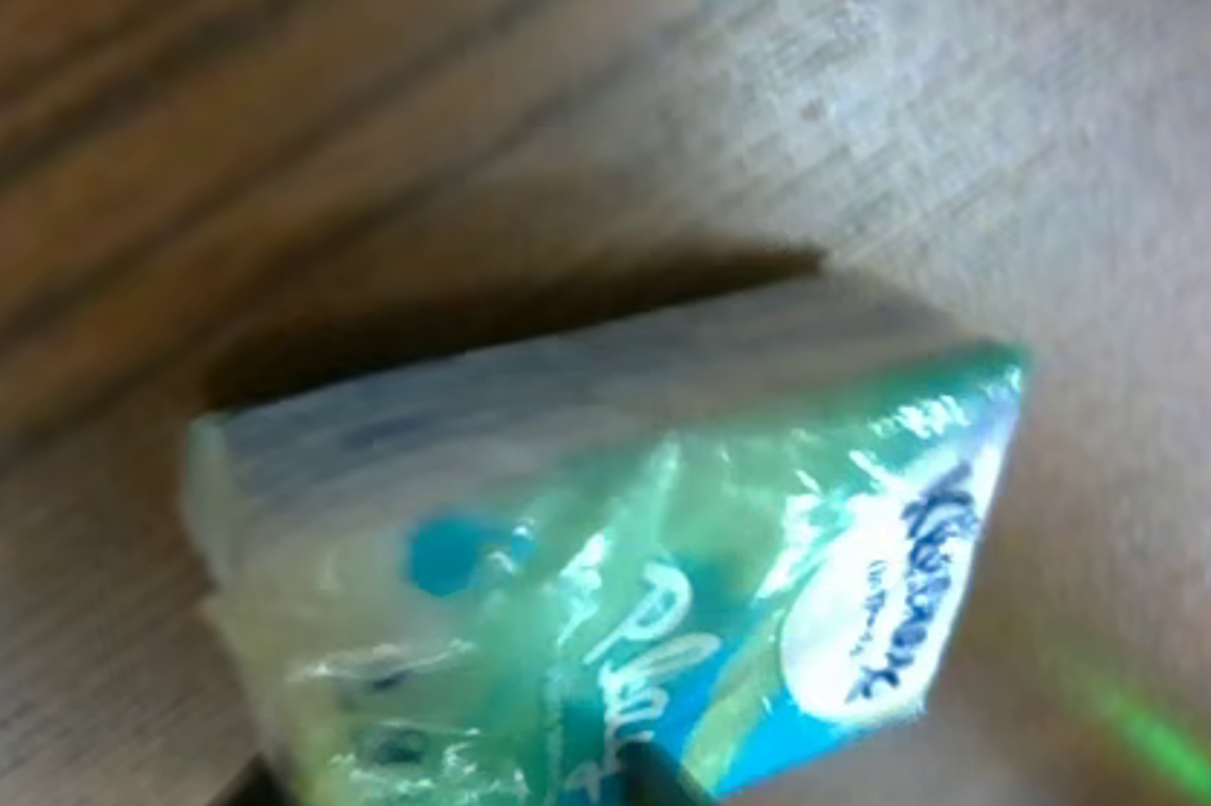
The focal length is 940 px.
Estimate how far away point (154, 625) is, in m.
0.095
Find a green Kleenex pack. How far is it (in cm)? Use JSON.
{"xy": [596, 538], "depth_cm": 7.4}
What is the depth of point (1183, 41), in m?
0.106
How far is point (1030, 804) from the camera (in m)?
0.197
